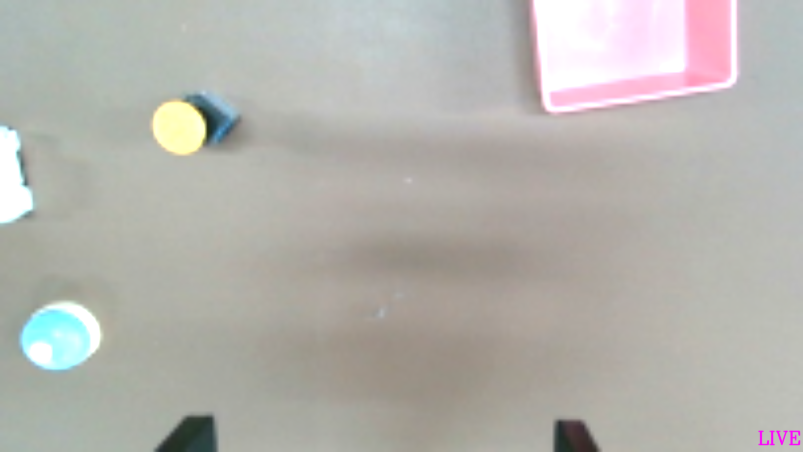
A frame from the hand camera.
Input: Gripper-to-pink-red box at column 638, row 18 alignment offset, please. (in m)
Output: Right by 0.190 metres and up by 0.194 metres
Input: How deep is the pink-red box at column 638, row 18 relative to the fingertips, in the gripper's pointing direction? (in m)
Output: 0.339 metres
